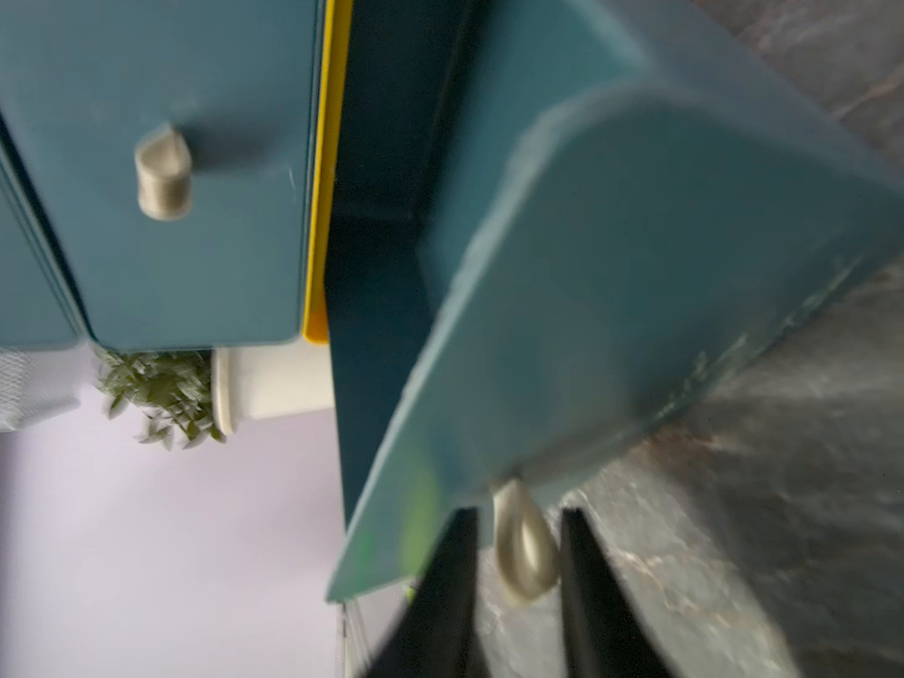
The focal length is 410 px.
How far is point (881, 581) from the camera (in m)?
0.066
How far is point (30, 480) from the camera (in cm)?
46.0
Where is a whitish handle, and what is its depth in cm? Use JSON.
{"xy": [163, 151], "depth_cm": 11.2}
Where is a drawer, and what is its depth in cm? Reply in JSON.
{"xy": [122, 42], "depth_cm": 10.0}
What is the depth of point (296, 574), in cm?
57.2
